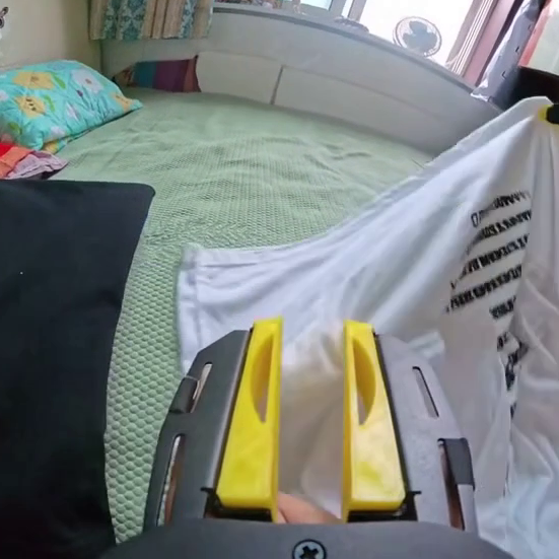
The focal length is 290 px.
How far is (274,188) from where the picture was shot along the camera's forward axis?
58.2cm

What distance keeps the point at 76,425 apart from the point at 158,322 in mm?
158

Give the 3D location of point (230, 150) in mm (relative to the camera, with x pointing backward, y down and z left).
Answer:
(-734, -344, 133)

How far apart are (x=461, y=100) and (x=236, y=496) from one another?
207.0 centimetres

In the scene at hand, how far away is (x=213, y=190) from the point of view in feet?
1.765

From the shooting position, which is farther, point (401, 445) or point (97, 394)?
point (97, 394)

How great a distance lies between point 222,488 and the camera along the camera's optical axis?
0.186 ft

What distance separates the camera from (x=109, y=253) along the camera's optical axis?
0.263m

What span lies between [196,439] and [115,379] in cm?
22.3

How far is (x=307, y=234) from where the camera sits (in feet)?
1.542

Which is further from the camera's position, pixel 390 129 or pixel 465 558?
pixel 390 129

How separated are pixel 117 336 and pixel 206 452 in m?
0.258

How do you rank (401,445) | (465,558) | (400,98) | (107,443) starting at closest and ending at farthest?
(465,558)
(401,445)
(107,443)
(400,98)

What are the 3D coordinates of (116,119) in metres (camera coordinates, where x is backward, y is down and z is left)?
(-0.892, -0.606, 0.600)

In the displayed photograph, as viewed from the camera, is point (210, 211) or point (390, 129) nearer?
point (210, 211)

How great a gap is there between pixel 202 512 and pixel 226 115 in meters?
1.254

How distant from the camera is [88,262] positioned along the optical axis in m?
0.244

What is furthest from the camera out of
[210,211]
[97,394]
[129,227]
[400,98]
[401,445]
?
[400,98]

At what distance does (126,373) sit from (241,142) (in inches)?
29.15

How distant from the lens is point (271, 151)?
0.780 meters

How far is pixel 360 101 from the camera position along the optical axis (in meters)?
1.434

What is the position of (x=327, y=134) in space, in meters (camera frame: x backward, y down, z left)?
(-1.131, -0.616, -0.183)

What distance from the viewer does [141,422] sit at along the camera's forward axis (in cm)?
21.6
